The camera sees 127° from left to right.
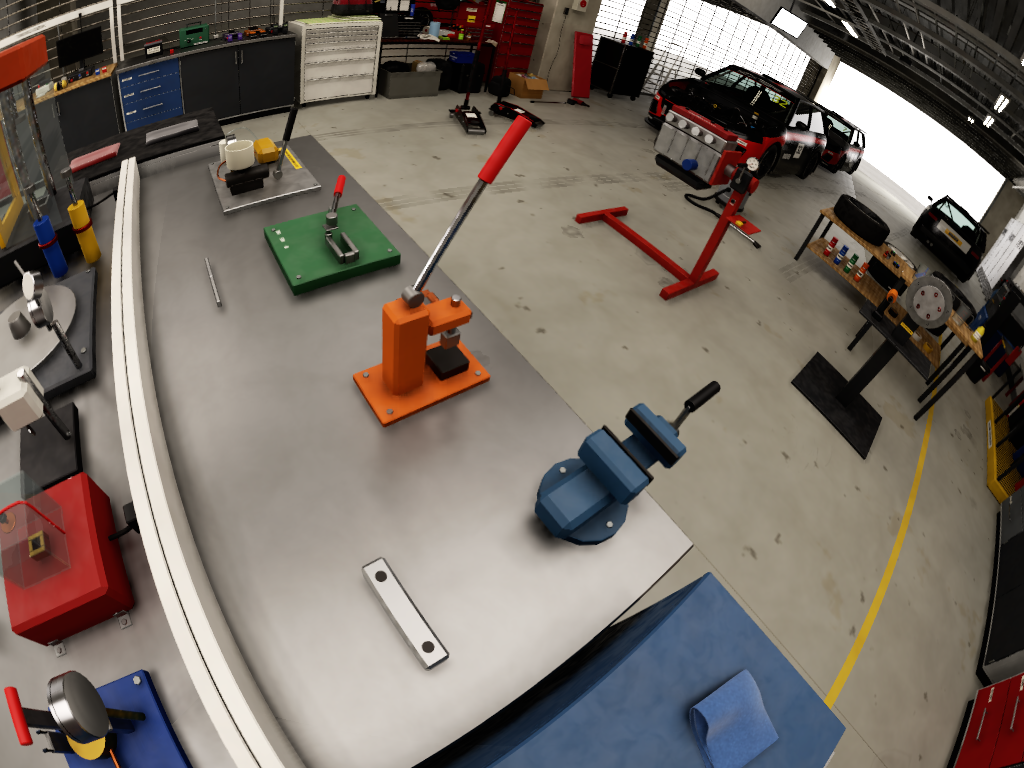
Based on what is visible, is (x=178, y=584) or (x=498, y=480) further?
(x=498, y=480)

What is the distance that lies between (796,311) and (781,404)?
1.259m

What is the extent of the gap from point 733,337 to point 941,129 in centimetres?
2628.5

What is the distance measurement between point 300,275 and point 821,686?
2319 millimetres

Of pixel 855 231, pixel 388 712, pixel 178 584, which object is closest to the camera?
pixel 178 584

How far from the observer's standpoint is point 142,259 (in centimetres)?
87.2

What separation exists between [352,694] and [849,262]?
4.882 m

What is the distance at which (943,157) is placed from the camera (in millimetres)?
13999

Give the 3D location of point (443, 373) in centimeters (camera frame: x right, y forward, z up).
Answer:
(-11.8, 78.9, 1.8)

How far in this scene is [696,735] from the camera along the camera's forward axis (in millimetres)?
370

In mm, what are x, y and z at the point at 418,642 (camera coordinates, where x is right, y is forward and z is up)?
(-115, 497, -318)

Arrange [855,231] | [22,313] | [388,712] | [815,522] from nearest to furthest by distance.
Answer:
[388,712] < [22,313] < [815,522] < [855,231]

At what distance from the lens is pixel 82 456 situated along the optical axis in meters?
0.545

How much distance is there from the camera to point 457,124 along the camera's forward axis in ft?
13.652

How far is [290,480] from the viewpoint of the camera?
25.07 inches

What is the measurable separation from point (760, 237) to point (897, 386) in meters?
1.969

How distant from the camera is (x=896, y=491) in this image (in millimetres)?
2116

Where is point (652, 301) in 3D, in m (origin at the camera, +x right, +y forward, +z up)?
(0.863, 2.711, 0.507)

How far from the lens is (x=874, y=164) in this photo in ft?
57.186

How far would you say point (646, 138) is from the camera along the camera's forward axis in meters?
5.304

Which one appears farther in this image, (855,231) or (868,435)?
(855,231)

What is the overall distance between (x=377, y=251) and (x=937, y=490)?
12.124ft

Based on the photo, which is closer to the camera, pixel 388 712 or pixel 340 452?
pixel 388 712
